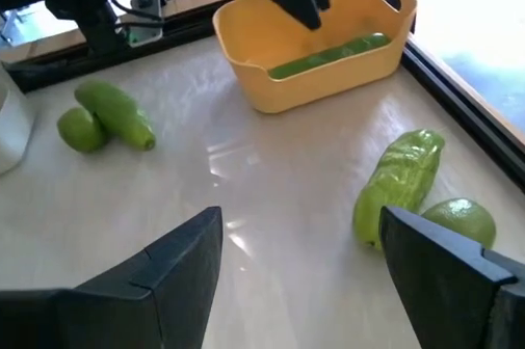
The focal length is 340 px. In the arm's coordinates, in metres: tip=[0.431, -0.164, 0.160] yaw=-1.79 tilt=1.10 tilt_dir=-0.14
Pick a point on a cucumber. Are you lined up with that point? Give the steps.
Cucumber: at (399, 183)
Where the gripper would land if lowered straight down: (328, 348)
Offset right in the image ≈ 0.065 m
Offset up in the image ≈ 0.099 m
Image right, in the arm's axes = (cos(yaw), sin(yaw)) = (cos(-1.79), sin(-1.79)) = (-0.217, -0.976)
Image up, in the arm's axes = (-sin(yaw), cos(yaw)) = (0.976, -0.217)
Move = offset right × image right + offset up × image up = 0.065 × (-0.217, -0.976) + 0.099 × (0.976, -0.217) = (0.083, -0.085) m
Goal = tip + move = (0.431, -0.164) + (0.083, -0.085) = (0.514, -0.249) m
Length of the move = √(0.083² + (-0.085)²) = 0.119 m
Lined up (within 0.02 m)? 0.119 ≥ 0.02, so no
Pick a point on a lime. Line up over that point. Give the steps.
Lime: at (460, 214)
Where the gripper would land if lowered straight down: (328, 348)
Offset right in the image ≈ 0.099 m
Offset up in the image ≈ 0.067 m
Image right, in the arm's axes = (cos(yaw), sin(yaw)) = (cos(-1.79), sin(-1.79)) = (-0.217, -0.976)
Image up, in the arm's axes = (-sin(yaw), cos(yaw)) = (0.976, -0.217)
Move = offset right × image right + offset up × image up = 0.099 × (-0.217, -0.976) + 0.067 × (0.976, -0.217) = (0.044, -0.111) m
Goal = tip + move = (0.431, -0.164) + (0.044, -0.111) = (0.475, -0.275) m
Length of the move = √(0.044² + (-0.111)²) = 0.119 m
Lined up already (within 0.02 m)? 0.119 ≥ 0.02, so no
